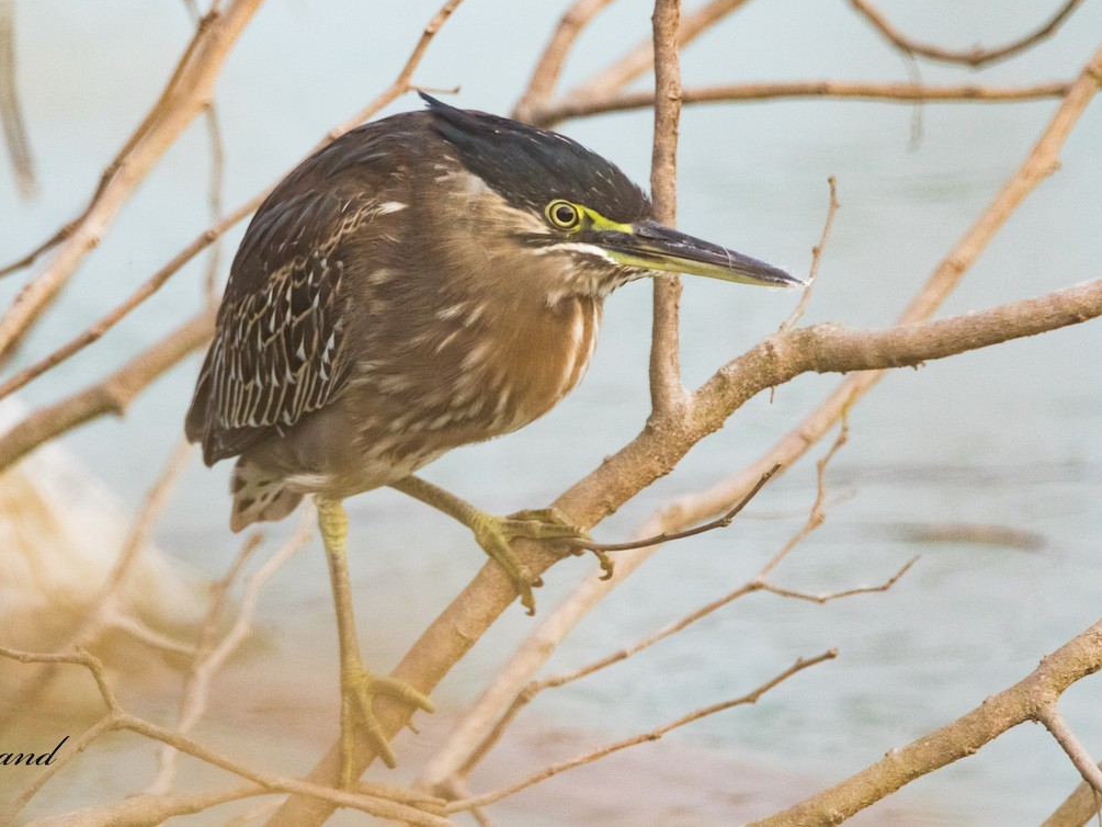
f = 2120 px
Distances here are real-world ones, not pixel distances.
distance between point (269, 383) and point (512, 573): 0.128 m
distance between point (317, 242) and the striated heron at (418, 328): 0.053 m
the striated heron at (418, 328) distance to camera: 0.718 m
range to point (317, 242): 0.743 m
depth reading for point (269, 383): 0.768 m
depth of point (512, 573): 0.699 m
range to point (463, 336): 0.713 m
